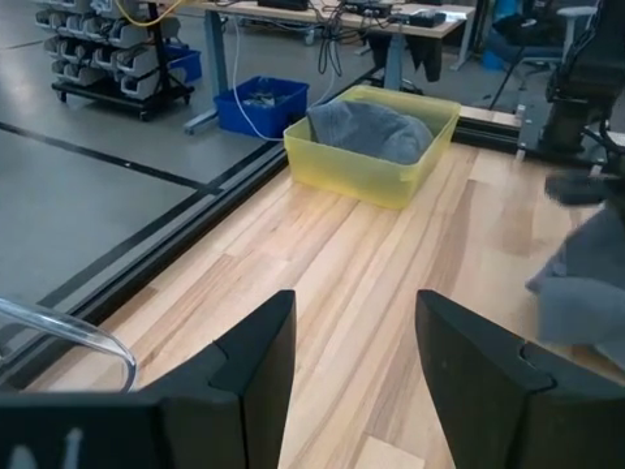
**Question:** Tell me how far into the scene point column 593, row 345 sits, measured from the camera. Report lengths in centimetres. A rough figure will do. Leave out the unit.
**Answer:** 35

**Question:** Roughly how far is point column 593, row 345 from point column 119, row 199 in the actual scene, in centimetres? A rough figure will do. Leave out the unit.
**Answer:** 226

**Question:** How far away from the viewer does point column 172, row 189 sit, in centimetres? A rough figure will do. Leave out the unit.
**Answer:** 230

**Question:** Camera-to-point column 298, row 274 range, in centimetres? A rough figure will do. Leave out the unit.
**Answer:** 44

